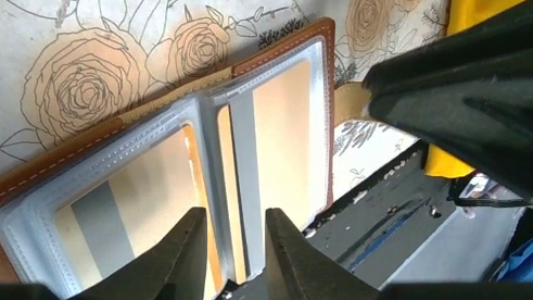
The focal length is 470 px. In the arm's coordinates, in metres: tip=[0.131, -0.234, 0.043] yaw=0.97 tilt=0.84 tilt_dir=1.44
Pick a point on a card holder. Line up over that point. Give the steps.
Card holder: at (220, 149)
Spot straight below the gripper: (189, 180)
Gap right in the image ≈ 0.012 m
Gap up in the image ≈ 0.009 m
Image right, in the arm's axes = (cos(yaw), sin(yaw)) = (cos(0.97), sin(0.97)) = (0.565, 0.825)
Image up, in the arm's axes = (-sin(yaw), cos(yaw)) = (-0.825, 0.565)
Move = gap right * image right + gap up * image up = 0.012 * (0.565, 0.825) + 0.009 * (-0.825, 0.565) = (-0.001, 0.015) m
New position = tip + move = (0.131, -0.234) + (-0.001, 0.015) = (0.130, -0.219) m
Length of the move = sqrt((-0.001)^2 + 0.015^2) = 0.015 m
Lined up before moving (within 0.02 m)? 0.015 < 0.02, so yes
